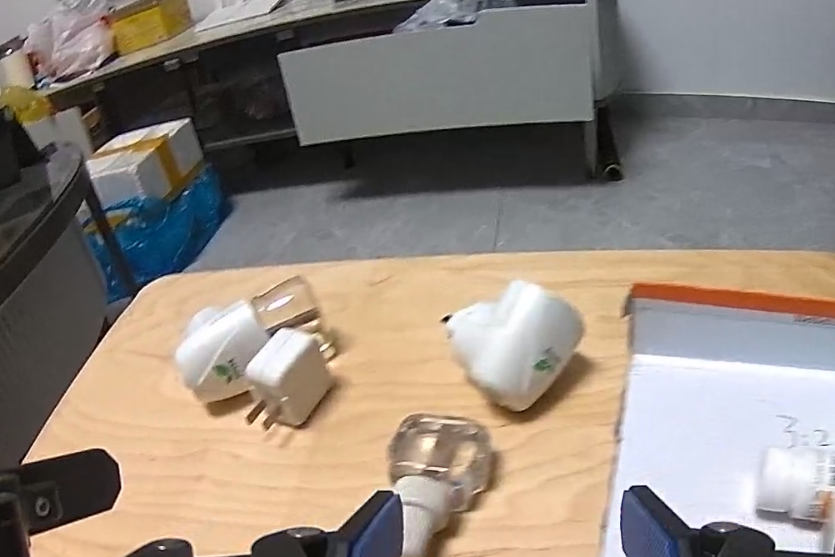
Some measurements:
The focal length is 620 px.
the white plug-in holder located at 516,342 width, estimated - 54 millimeters
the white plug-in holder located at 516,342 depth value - 288 millimeters
